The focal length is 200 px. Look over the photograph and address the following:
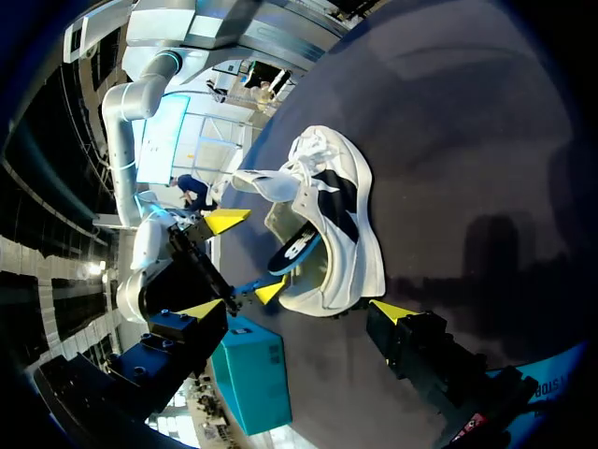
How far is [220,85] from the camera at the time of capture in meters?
2.27

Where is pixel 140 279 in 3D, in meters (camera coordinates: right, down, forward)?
(-0.230, 0.073, 0.215)

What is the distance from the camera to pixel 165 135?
5.208ft

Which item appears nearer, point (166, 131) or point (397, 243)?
point (397, 243)

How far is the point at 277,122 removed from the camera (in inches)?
20.63

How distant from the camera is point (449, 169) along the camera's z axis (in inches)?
6.30

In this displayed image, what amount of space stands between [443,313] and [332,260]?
0.14 meters

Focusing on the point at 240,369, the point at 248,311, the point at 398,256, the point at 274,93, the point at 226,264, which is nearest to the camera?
the point at 398,256

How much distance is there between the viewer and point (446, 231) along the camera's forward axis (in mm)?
165

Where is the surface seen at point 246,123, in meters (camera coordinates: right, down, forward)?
(-0.912, -1.890, 3.079)

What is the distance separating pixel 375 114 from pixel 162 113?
7.616ft

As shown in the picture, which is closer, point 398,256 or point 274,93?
point 398,256

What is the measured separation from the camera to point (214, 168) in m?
4.16

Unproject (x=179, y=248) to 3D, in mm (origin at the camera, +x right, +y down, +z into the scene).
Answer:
(-134, 22, 196)

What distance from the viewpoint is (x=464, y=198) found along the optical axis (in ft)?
0.48

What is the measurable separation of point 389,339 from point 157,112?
2.50m

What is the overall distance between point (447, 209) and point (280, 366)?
47.0 cm

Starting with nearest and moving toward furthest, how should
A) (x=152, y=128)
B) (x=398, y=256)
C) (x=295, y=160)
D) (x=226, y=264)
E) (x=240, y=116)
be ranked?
(x=398, y=256), (x=295, y=160), (x=226, y=264), (x=152, y=128), (x=240, y=116)

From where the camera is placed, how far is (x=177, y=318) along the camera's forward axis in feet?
0.21

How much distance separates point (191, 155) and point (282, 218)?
12.866 feet

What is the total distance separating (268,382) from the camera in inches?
14.53

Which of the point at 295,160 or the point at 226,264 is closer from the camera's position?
the point at 295,160

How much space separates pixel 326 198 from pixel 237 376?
41.4 cm
